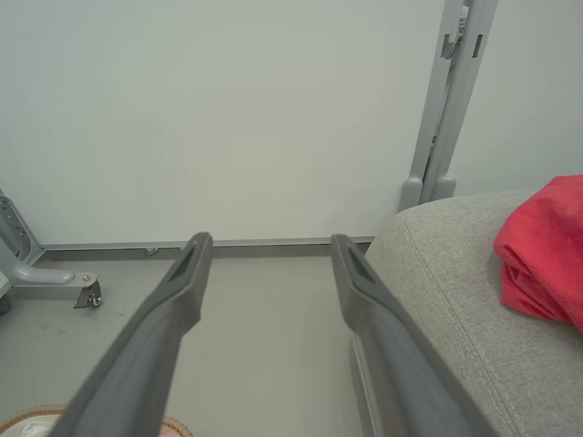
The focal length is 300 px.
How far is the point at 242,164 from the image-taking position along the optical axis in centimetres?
62.3

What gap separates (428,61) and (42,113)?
73.6 cm

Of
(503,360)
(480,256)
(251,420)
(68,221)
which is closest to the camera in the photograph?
(503,360)

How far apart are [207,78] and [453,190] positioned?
55.3 centimetres

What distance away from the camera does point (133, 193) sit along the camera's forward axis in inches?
25.78

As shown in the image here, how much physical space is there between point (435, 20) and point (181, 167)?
0.530 meters

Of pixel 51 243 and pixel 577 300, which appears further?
pixel 51 243

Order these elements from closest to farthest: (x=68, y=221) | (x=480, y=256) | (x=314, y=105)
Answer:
(x=480, y=256)
(x=314, y=105)
(x=68, y=221)

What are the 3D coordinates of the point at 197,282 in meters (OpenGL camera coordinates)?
(-0.029, -0.020, -0.089)

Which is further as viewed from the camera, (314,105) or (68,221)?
(68,221)

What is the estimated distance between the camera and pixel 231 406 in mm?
499

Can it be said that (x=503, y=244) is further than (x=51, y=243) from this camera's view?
No

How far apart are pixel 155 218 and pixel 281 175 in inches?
12.85

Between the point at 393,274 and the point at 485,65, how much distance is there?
1.423ft

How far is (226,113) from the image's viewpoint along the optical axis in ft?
1.842

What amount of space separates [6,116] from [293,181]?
612 millimetres

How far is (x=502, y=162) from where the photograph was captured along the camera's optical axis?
641 millimetres

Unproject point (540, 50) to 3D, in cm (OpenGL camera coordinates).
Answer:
(41.7, 28.2, -52.0)

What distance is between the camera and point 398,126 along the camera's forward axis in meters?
0.592

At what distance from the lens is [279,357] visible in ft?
1.881

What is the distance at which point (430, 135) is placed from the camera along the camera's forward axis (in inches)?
23.85

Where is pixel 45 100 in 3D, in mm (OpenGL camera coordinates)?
(-481, 232, -524)

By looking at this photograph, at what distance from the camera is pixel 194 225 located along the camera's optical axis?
71.2cm
